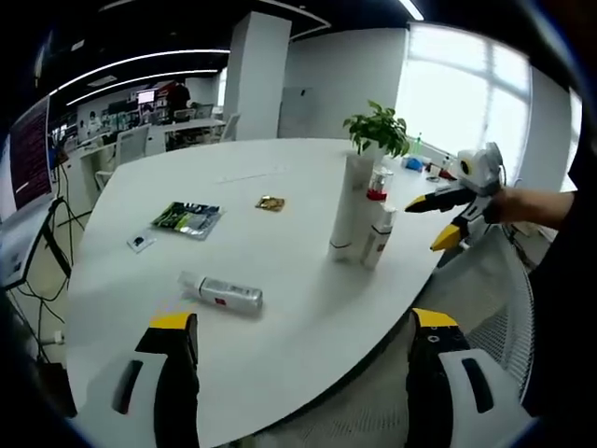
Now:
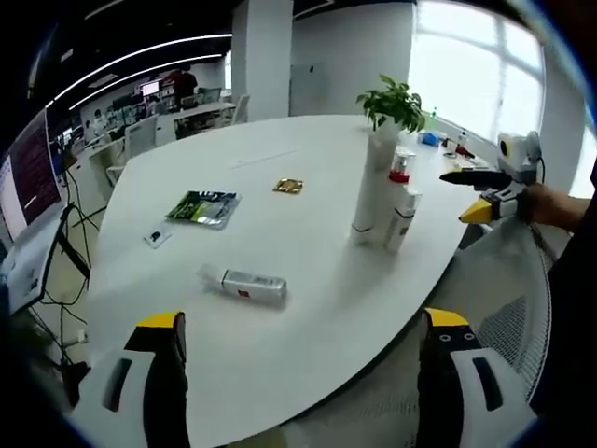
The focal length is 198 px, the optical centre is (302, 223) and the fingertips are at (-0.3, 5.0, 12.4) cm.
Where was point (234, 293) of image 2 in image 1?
[211, 301]
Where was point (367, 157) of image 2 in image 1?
[346, 175]
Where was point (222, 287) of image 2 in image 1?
[199, 293]
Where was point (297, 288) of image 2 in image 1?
[274, 300]
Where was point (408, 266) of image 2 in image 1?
[385, 281]
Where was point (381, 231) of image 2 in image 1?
[358, 248]
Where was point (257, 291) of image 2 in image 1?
[234, 300]
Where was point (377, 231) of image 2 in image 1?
[354, 247]
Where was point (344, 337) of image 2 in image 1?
[321, 348]
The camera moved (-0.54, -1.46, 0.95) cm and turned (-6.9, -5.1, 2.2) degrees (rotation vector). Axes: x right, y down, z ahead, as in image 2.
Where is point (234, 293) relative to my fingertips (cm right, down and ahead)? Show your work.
Match in image 1: (211, 301)
Lens distortion: too large to triangulate
Estimated depth ~ 24.6 cm
Right of the camera ~ -9.2 cm
Down from the camera ~ 9.5 cm
From the fingertips = (right, down, depth) - fingertips = (-9.2, 9.5, 24.6) - (-0.3, 5.0, 12.4) = (-8.9, 4.5, 12.2) cm
Between the fingers? no
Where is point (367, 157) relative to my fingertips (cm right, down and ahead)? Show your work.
Match in image 1: (346, 175)
Lens distortion: too large to triangulate
Estimated depth ~ 23.7 cm
Right of the camera ~ 8.5 cm
Down from the camera ~ -8.6 cm
From the fingertips = (right, down, depth) - fingertips = (8.5, -8.6, 23.7) - (-0.3, 5.0, 12.4) = (8.8, -13.6, 11.3) cm
Between the fingers? no
